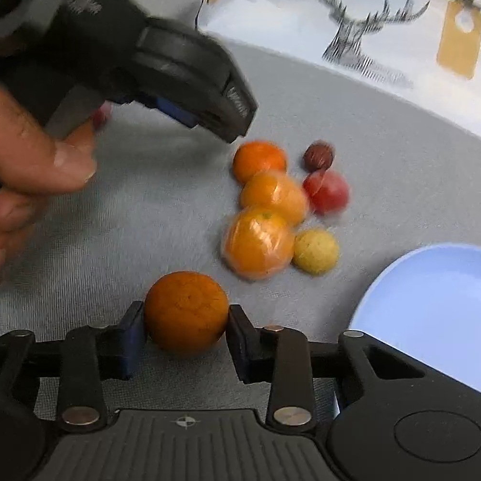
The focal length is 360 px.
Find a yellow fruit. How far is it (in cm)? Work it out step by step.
Pixel: (316, 251)
Edges: (315, 274), (318, 228)
Size in pixels = sqrt((318 - 315)^2 + (274 - 228)^2) = 46 px
True size: about 2.6 cm
Distance = focal length * true size / size in pixels = 360 * 2.6 / 46 = 20.3 cm
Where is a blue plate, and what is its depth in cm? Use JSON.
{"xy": [458, 307], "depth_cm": 17.2}
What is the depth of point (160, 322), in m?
0.128
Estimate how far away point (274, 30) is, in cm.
43.3
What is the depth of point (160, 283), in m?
0.138
